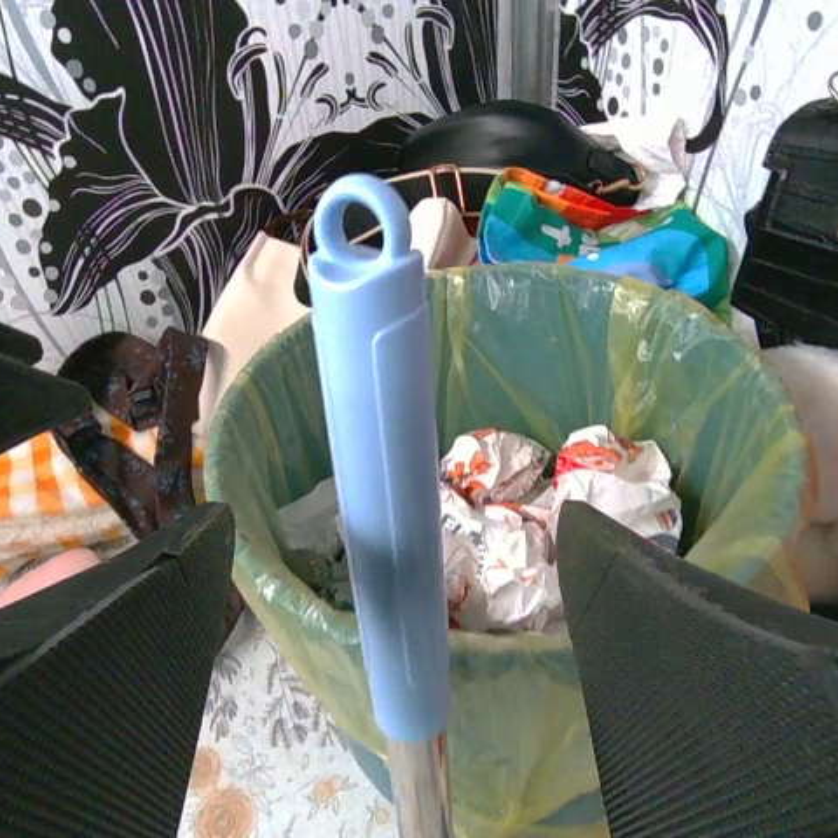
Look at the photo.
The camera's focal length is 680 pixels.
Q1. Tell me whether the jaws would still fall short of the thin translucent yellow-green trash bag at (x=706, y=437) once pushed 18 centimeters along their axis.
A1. no

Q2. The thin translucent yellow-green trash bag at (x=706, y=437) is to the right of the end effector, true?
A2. yes

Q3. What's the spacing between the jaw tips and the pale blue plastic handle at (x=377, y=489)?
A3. Close to 11 millimeters.

